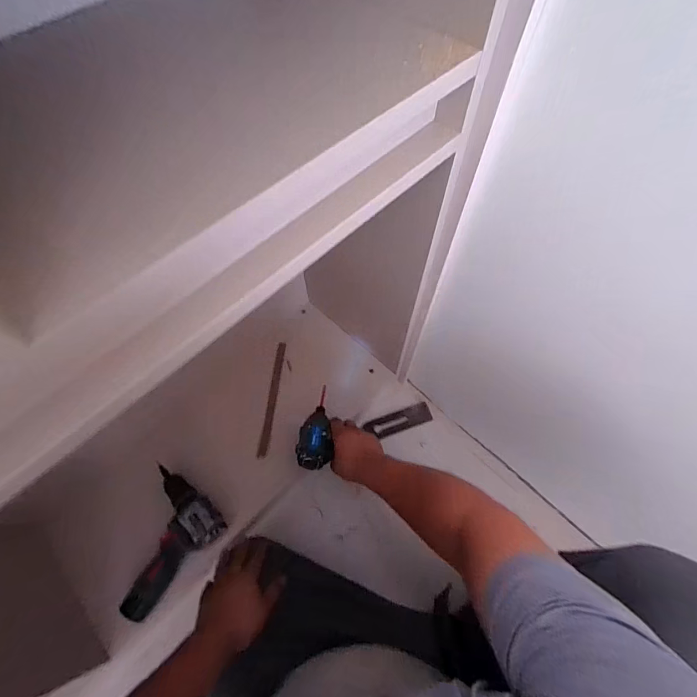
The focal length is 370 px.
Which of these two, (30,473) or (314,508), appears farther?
(314,508)

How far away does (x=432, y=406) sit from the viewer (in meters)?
0.902

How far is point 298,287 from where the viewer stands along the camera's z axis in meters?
0.937

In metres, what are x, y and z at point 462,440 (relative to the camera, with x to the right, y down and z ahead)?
(0.267, 0.216, 0.857)

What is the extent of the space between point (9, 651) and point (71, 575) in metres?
0.121

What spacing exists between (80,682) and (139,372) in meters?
0.748

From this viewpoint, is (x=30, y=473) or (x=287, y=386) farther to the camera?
(x=287, y=386)

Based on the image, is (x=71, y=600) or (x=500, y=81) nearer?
(x=500, y=81)

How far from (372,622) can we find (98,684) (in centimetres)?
48.5

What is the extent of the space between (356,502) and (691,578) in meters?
0.561

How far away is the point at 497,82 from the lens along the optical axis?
0.316 m

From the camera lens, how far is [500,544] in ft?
1.239

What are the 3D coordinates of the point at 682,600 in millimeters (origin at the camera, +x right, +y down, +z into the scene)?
(324, 244, 355)

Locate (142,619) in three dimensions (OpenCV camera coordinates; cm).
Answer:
(-37.9, 49.9, 67.2)

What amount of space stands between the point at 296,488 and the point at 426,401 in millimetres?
371

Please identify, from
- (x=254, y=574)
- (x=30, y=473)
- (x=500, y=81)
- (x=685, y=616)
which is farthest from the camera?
(x=254, y=574)

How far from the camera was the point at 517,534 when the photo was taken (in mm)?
376

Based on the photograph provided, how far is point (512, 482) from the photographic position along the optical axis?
820 millimetres

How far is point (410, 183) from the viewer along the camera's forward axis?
338mm

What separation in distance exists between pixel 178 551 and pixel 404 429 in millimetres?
534

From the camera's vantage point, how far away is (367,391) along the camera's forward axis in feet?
2.860

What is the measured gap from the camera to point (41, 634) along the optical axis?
25.82 inches

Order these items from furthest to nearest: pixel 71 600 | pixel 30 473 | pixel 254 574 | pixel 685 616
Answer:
1. pixel 71 600
2. pixel 254 574
3. pixel 685 616
4. pixel 30 473
